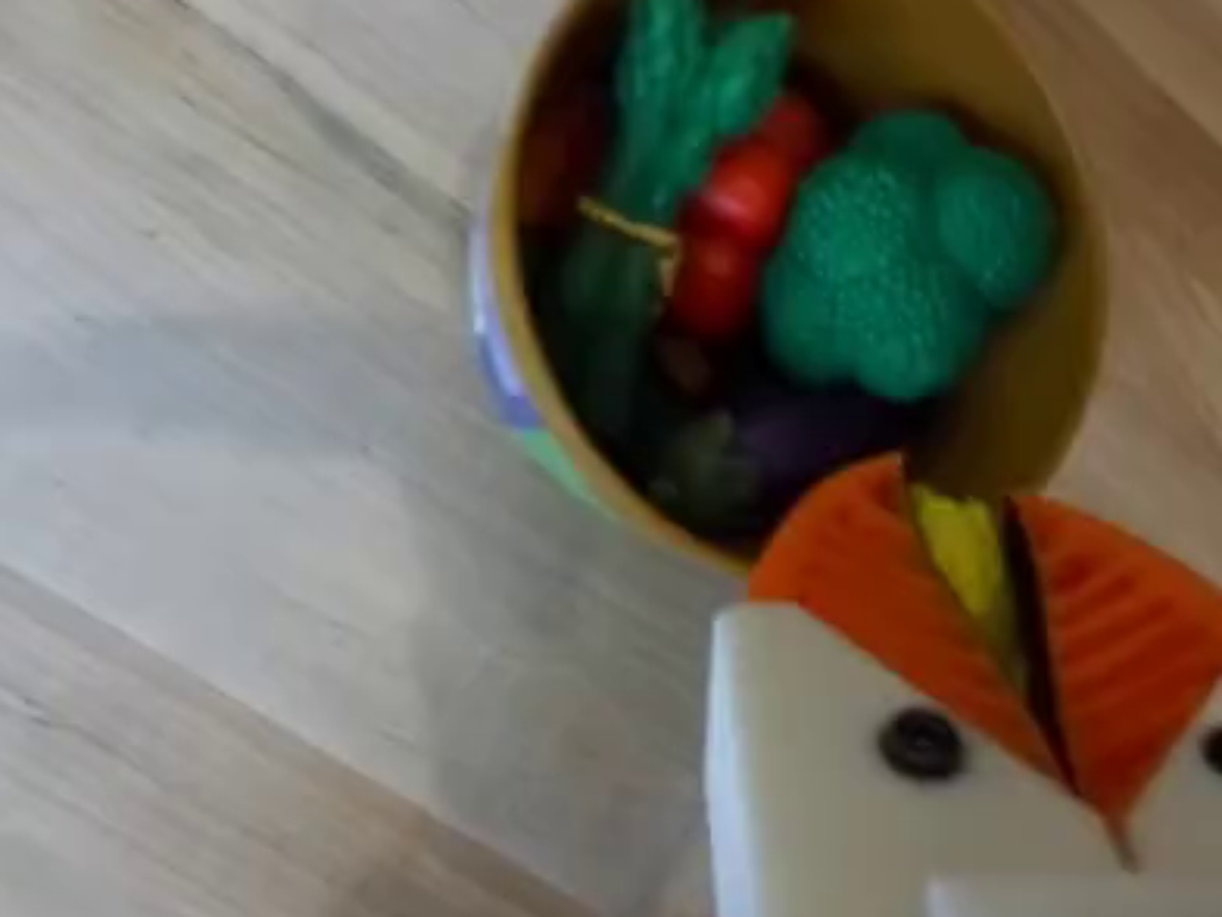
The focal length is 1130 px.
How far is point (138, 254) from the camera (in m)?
0.280
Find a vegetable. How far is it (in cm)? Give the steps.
Location: (908, 260)
Endpoints: (798, 378), (988, 151)
Apparent span = sqrt((988 - 798)**2 + (378 - 151)**2) = 296 px
True span ~ 6.5 cm
Depth = focal length * true span / apparent span = 1130 * 6.5 / 296 = 24.8 cm
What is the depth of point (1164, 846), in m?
0.108
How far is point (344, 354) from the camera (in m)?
0.295
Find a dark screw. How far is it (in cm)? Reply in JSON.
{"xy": [924, 753], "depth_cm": 11.6}
